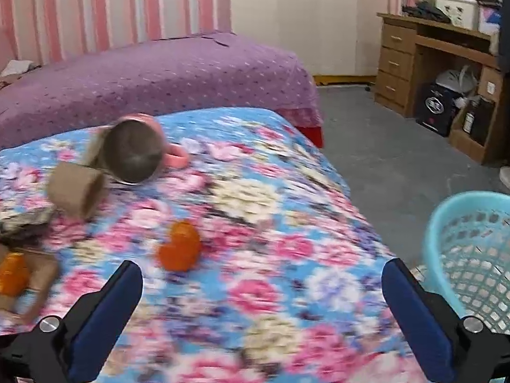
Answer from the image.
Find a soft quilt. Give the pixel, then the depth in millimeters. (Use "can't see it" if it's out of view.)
260,378, 145 mm
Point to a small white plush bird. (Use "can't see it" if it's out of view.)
can't see it
